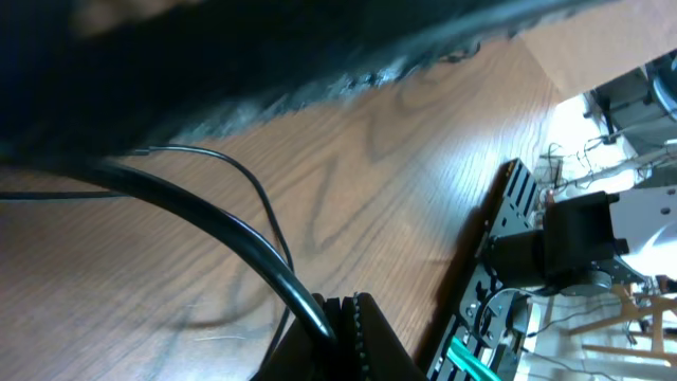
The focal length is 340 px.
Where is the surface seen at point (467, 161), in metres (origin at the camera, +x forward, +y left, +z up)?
(0.499, -0.183, 0.044)

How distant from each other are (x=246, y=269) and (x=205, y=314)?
0.151 feet

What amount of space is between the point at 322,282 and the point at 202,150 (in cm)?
15.8

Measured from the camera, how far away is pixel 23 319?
20.4 centimetres

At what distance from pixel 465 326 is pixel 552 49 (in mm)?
660

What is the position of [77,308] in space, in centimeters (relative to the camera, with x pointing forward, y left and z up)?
(21.9, 17.0, -7.5)

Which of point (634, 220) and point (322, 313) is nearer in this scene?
point (322, 313)

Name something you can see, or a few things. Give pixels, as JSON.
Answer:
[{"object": "black cable", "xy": [227, 238]}]

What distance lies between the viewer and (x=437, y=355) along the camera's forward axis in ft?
1.135

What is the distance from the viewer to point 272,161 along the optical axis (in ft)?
1.076

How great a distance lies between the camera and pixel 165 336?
240 mm

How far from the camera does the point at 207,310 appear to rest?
0.259 m

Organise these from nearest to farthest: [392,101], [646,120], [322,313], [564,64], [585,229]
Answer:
[322,313] → [585,229] → [392,101] → [564,64] → [646,120]

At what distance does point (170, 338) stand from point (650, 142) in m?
3.693

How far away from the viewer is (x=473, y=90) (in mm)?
571

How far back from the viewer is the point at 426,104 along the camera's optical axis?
0.488 m

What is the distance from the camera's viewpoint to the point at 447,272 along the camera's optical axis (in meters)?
0.410

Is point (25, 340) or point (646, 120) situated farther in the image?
point (646, 120)
